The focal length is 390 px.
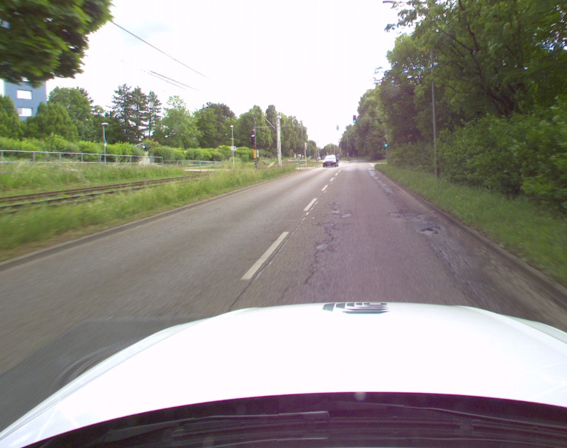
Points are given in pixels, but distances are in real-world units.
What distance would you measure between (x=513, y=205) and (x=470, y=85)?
354 inches

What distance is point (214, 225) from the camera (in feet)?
30.7

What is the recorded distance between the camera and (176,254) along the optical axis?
678 centimetres

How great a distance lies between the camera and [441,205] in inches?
377

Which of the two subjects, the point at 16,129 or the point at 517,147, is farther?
the point at 16,129

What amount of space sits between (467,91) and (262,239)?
12.3 meters

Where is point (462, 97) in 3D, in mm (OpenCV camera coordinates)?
(7388, -5058, 14675)

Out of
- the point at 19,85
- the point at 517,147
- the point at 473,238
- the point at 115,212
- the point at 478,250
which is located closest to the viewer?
the point at 478,250

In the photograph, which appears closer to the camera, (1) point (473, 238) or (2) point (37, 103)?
(1) point (473, 238)

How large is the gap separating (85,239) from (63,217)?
0.88 meters

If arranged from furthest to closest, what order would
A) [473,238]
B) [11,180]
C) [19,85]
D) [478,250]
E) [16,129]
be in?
[16,129] → [11,180] → [19,85] → [473,238] → [478,250]

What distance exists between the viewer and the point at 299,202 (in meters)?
13.1

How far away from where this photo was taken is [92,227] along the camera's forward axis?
8.85m

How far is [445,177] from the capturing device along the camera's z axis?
604 inches

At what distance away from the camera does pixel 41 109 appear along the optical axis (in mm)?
59657

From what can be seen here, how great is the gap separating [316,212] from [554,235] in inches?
255

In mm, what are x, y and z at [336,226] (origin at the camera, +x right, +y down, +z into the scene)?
(1199, 39, 8533)

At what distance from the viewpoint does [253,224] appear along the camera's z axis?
30.5ft

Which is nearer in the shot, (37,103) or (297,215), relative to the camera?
(297,215)

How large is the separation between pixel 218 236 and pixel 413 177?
38.2 ft

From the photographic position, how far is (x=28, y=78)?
847cm

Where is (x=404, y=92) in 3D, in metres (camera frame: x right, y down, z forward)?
(8.31, -8.73, 24.91)

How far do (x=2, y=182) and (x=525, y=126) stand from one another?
69.6 feet
